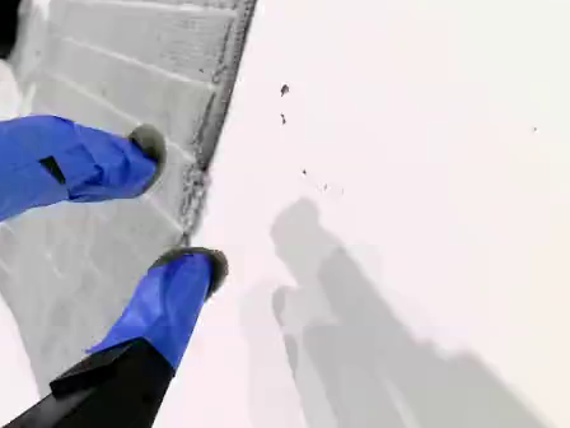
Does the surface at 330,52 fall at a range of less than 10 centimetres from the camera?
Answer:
no
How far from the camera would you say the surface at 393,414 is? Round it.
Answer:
12 centimetres
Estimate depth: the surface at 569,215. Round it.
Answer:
10 centimetres
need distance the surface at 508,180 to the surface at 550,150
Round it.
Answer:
1 centimetre
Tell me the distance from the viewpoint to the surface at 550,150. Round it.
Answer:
10 centimetres
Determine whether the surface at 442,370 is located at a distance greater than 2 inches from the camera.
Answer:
yes
